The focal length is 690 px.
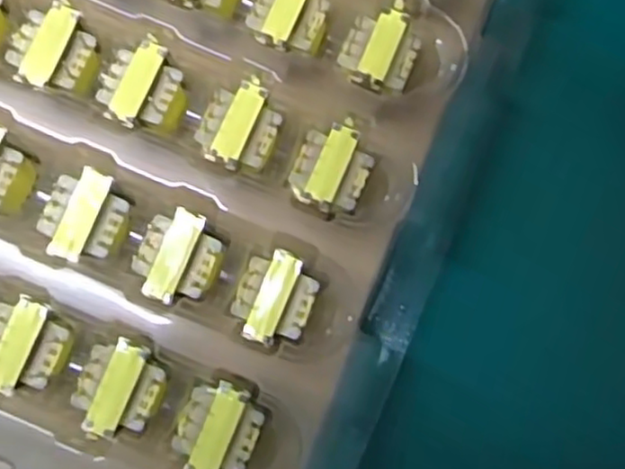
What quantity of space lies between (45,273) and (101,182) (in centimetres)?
2.2

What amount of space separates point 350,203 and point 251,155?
0.080ft

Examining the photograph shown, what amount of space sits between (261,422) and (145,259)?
4.3 centimetres

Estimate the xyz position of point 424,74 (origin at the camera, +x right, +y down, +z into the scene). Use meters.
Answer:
(0.026, -0.037, 0.159)

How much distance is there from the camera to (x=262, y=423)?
14.6 centimetres

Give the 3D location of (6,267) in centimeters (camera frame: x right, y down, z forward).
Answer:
(-6.2, 0.7, 14.2)

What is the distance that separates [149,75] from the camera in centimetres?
15.4

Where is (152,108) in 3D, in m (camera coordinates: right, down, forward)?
(-0.035, -0.028, 0.154)

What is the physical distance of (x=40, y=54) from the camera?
15.4cm

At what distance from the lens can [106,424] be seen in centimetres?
14.3

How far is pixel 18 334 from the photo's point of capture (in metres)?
0.145

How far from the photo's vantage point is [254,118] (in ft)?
0.505

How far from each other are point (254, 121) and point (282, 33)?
0.069 feet

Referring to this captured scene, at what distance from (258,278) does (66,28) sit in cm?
7.0

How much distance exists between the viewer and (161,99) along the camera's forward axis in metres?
0.155

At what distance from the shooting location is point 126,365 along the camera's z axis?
144 mm

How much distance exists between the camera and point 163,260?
14.9 centimetres
